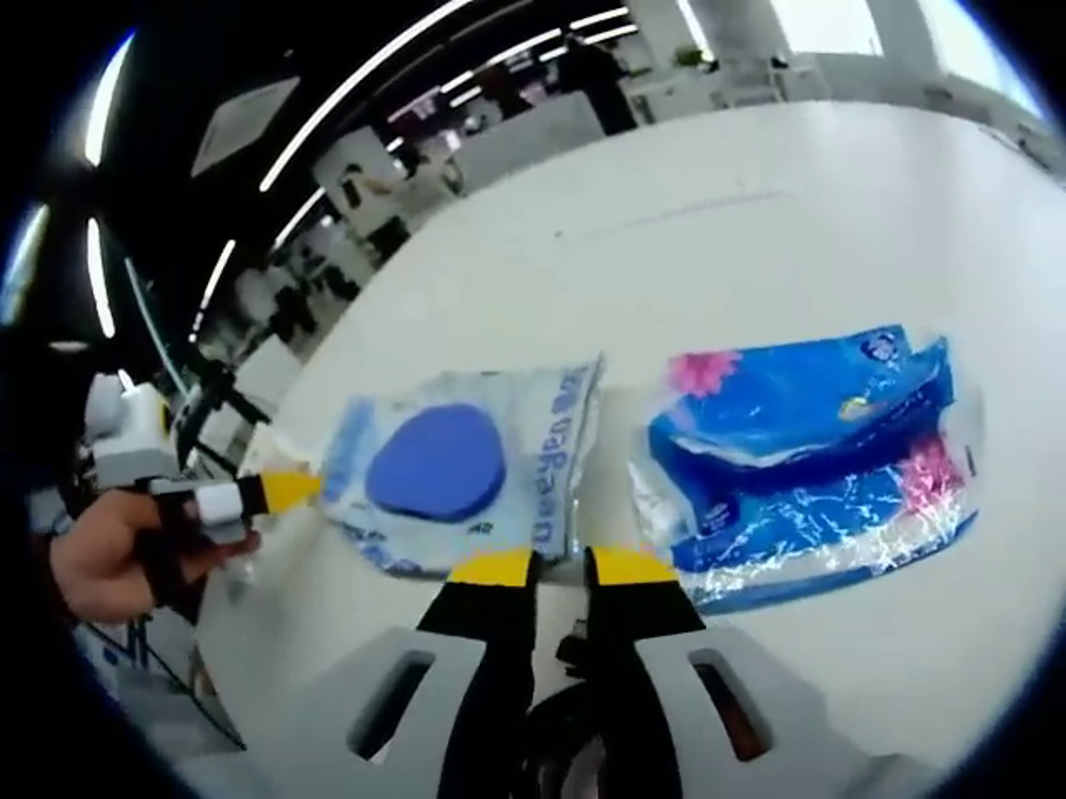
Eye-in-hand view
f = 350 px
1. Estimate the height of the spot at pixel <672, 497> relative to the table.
Its height is 2.1 centimetres.
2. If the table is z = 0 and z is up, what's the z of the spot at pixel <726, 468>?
Its height is 2.5 centimetres.
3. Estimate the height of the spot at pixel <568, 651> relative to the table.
Its height is 1.5 centimetres.
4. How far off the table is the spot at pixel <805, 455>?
It's 2.4 centimetres up.
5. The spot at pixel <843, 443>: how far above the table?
It's 2.3 centimetres up.
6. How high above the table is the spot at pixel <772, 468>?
It's 2.3 centimetres up.
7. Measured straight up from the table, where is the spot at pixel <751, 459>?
It's 2.7 centimetres up.
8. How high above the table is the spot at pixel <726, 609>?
It's 0.0 centimetres up.
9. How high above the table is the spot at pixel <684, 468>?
Its height is 2.6 centimetres.
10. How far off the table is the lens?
It's 13.3 centimetres up.
